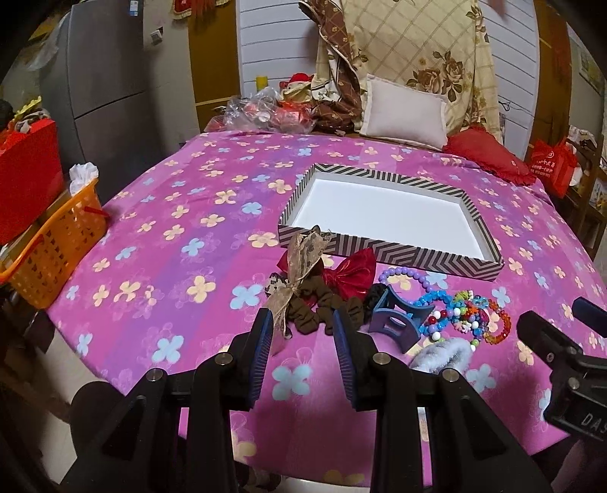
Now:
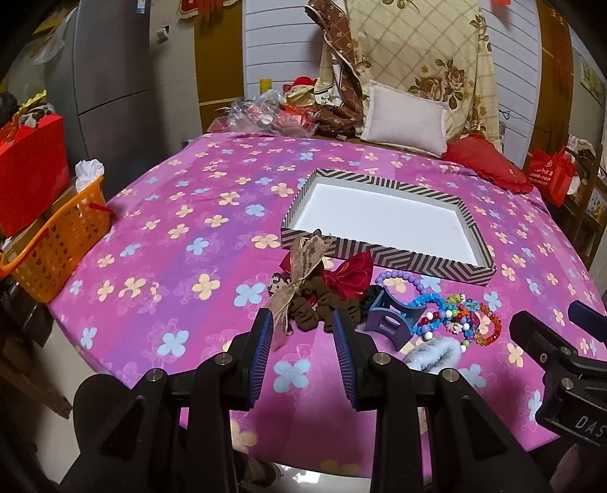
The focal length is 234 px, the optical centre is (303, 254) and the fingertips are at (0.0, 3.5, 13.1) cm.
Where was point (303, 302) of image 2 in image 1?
[302, 304]
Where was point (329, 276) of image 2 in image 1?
[330, 275]
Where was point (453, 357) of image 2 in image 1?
[463, 359]
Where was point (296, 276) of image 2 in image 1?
[294, 276]
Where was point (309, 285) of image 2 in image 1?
[308, 285]
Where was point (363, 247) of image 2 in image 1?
[365, 243]
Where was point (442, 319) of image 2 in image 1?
[450, 317]
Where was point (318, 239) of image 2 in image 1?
[316, 235]
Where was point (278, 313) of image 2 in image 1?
[276, 315]
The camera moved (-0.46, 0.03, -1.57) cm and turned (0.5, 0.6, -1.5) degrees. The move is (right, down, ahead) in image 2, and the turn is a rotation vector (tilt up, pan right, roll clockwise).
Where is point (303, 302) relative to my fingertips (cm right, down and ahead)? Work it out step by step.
Match in image 1: (302, 304)
Lens distortion: small
With the camera's turn undone = (302, 304) rotated by (-0.5, -0.6, 1.5) degrees = (298, 306)
Disparity in x = 298 - 303 = -5 px, too small to triangulate
Depth by eye: about 23.7 cm
Right of the camera = (x - centre x) * depth / focal length = (303 - 303) * 23.7 / 234 = 0.0 cm
Down from the camera = (y - centre y) * depth / focal length = (302 - 254) * 23.7 / 234 = 4.9 cm
Offset = (right, down, depth) - fingertips = (0.0, 4.9, 23.7) - (0.0, 3.5, 13.1) = (0.0, 1.4, 10.6) cm
Between the fingers? no
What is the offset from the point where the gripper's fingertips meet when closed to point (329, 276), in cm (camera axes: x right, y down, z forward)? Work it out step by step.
Match in image 1: (330, 275)
Lens distortion: small
With the camera's turn undone = (330, 275) rotated by (-0.5, -0.6, 1.5) degrees = (327, 278)
Disparity in x = 327 - 329 = -2 px, too small to triangulate
Depth by eye: about 26.8 cm
Right of the camera = (x - centre x) * depth / focal length = (329 - 303) * 26.8 / 234 = 3.0 cm
Down from the camera = (y - centre y) * depth / focal length = (276 - 254) * 26.8 / 234 = 2.5 cm
Offset = (right, down, depth) - fingertips = (3.0, 2.5, 26.8) - (0.0, 3.5, 13.1) = (3.0, -1.0, 13.7) cm
Between the fingers? no
